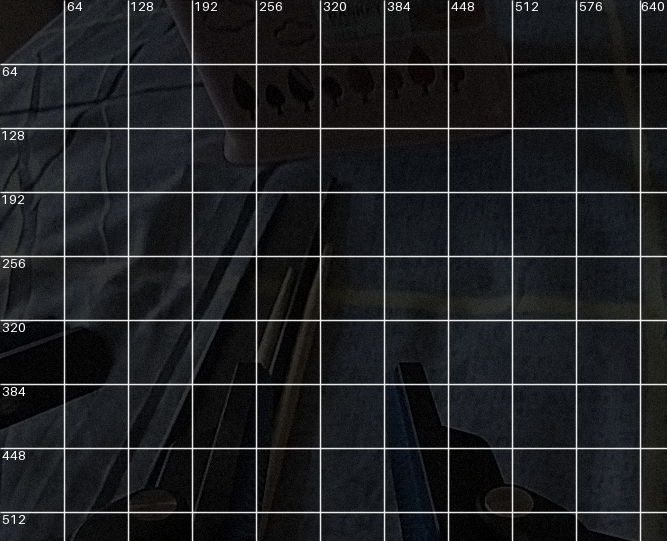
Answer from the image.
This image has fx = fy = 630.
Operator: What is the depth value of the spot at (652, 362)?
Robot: 179 millimetres
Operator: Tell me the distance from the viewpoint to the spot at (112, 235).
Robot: 294 millimetres
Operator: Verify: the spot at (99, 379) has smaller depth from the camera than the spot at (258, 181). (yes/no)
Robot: yes
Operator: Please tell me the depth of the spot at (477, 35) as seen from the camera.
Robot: 250 millimetres
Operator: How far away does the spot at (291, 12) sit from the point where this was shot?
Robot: 253 millimetres
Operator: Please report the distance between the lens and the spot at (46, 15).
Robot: 1468 millimetres
